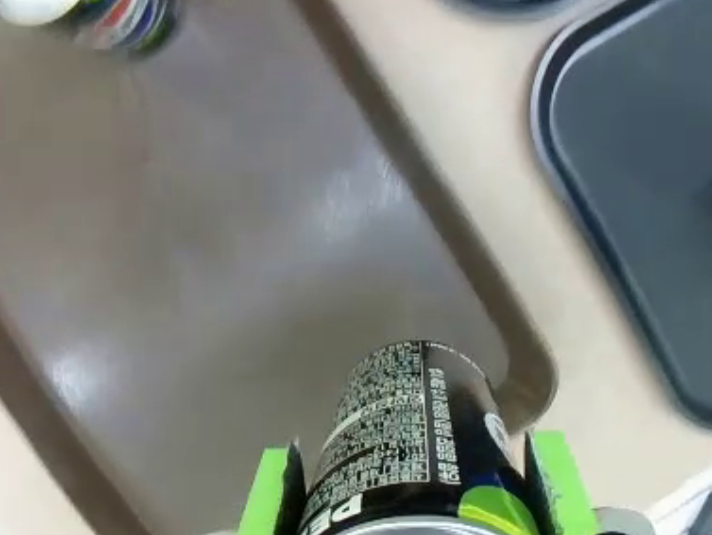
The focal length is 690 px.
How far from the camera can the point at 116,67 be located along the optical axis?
0.358 m

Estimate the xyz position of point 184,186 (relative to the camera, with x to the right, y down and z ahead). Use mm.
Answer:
(-95, -45, 367)

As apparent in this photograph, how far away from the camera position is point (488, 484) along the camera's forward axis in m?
0.116

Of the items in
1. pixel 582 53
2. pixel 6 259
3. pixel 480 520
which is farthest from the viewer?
pixel 6 259

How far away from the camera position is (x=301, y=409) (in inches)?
15.18

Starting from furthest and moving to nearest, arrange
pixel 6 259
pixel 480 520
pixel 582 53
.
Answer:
pixel 6 259, pixel 582 53, pixel 480 520

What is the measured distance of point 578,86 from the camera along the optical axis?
349 mm

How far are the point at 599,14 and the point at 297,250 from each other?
0.211 m

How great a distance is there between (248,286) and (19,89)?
0.181 metres

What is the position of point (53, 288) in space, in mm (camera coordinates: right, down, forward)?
(-180, 12, 381)

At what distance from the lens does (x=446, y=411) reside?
14.4 cm

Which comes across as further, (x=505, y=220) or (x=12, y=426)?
(x=12, y=426)

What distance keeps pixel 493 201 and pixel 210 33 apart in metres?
0.179

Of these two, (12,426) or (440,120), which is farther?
(12,426)

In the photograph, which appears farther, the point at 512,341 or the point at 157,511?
the point at 157,511

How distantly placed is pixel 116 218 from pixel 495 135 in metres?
0.215

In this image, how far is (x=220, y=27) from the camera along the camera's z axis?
35.1 centimetres

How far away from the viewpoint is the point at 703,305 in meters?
0.365

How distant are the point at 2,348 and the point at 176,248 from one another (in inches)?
5.25

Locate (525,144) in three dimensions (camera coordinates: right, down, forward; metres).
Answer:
(0.091, -0.066, 0.357)

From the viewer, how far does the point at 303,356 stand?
1.247 ft

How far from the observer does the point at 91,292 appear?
380 millimetres

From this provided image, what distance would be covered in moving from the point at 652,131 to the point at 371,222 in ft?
0.541
